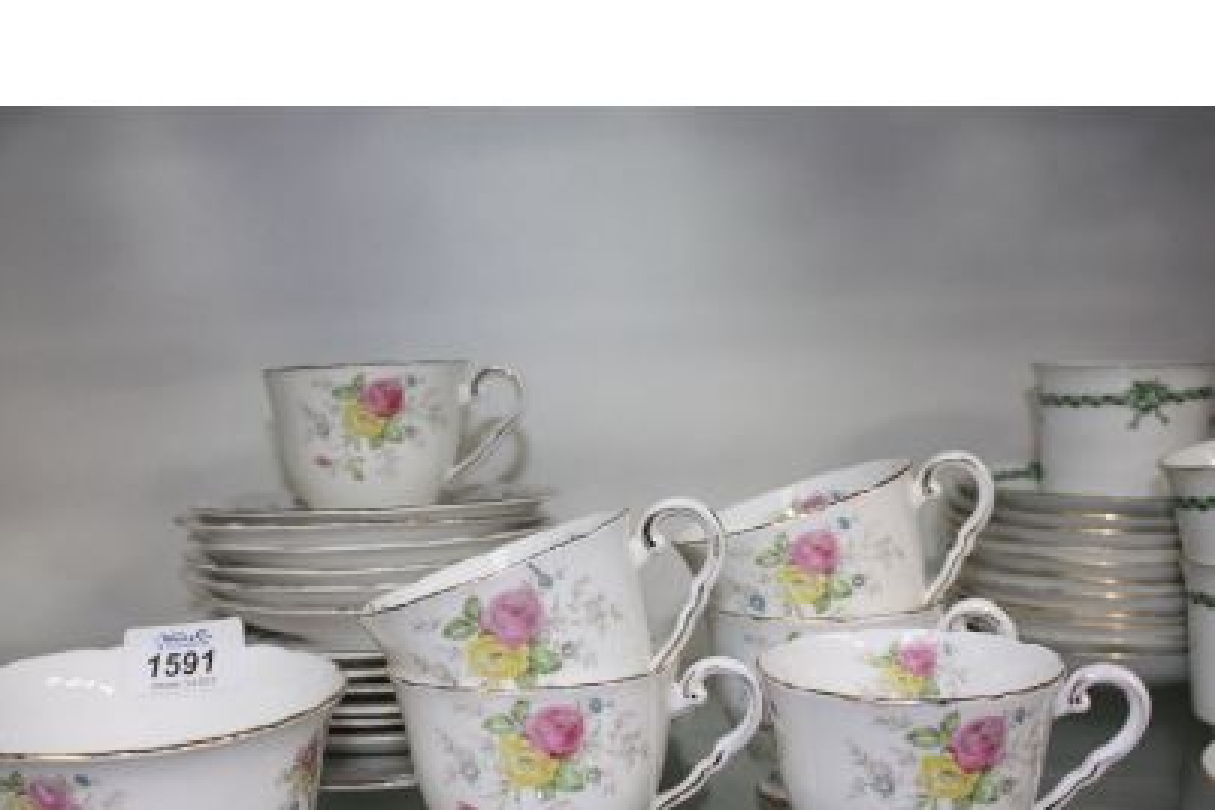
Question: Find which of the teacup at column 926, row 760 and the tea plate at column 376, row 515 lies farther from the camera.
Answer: tea plate

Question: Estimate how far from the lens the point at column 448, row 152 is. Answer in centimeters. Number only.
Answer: 88.6

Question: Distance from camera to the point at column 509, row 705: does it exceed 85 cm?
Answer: nope

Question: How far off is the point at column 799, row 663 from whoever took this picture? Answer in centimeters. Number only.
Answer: 72.5

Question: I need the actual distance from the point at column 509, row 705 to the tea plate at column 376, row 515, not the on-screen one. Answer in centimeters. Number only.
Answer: 12.3

